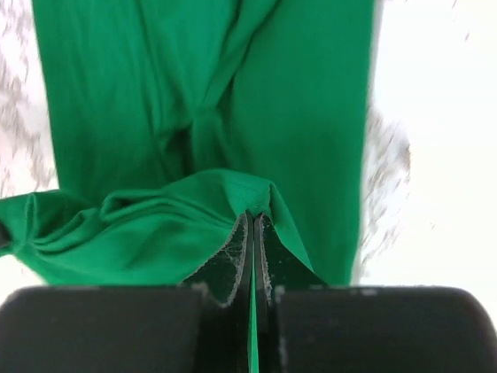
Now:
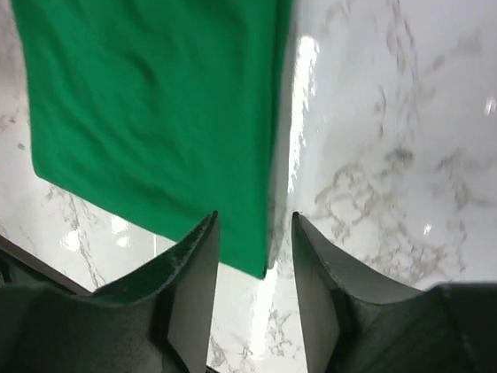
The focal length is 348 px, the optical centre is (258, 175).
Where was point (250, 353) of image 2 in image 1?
out of view
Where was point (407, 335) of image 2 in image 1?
on the gripper
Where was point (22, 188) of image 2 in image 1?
out of view
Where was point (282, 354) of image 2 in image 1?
out of view
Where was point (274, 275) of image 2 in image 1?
out of view
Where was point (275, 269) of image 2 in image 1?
out of view
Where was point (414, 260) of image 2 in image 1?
out of view
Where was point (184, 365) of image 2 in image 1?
on the gripper
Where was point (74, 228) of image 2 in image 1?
out of view
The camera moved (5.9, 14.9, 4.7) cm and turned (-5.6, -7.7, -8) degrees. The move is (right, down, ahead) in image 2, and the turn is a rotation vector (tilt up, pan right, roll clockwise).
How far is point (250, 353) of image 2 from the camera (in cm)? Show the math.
In image 1: out of view, so can't triangulate
Estimated depth ≈ 26.9 cm
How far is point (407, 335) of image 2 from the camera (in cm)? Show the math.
In image 1: it moves with the camera, so can't triangulate
Estimated depth ≈ 4.2 cm
